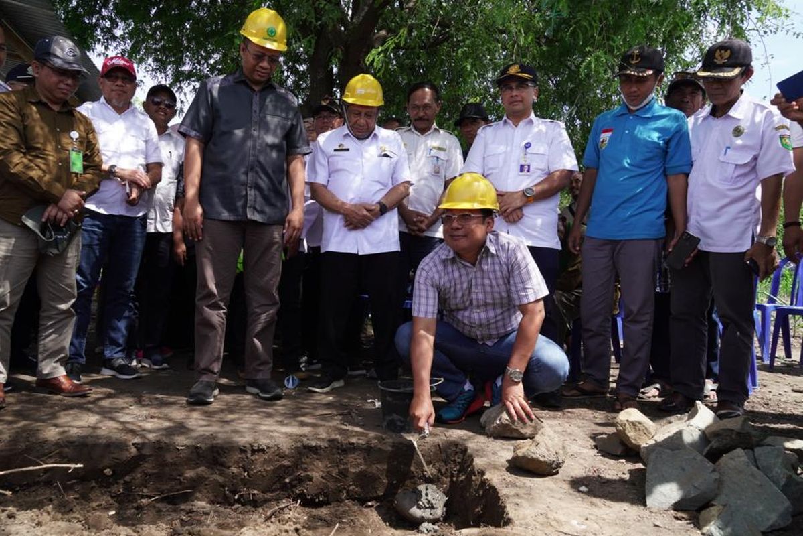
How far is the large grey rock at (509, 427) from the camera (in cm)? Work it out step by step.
Edges: (483, 413), (536, 434)
True size ≈ 32.2 cm
Size in pixels = √((536 - 483)² + (434 - 413)²) = 57 px
Focal length ≈ 720 px
Depth = focal length × true size / size in pixels = 720 × 32.2 / 57 = 406.7 cm
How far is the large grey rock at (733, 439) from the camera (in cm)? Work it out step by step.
Edges: (704, 454), (763, 435)
True size ≈ 30.8 cm
Size in pixels = √((763 - 704)² + (454 - 435)²) = 62 px
Depth = focal length × true size / size in pixels = 720 × 30.8 / 62 = 357.7 cm
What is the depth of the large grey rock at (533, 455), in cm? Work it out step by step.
Edges: (509, 459), (565, 459)
True size ≈ 28.0 cm
Size in pixels = 565 - 509 = 56 px
Depth = focal length × true size / size in pixels = 720 × 28.0 / 56 = 360.0 cm
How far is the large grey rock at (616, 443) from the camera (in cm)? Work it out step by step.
Edges: (594, 438), (635, 453)
True size ≈ 23.6 cm
Size in pixels = √((635 - 594)² + (453 - 438)²) = 44 px
Depth = focal length × true size / size in pixels = 720 × 23.6 / 44 = 386.2 cm
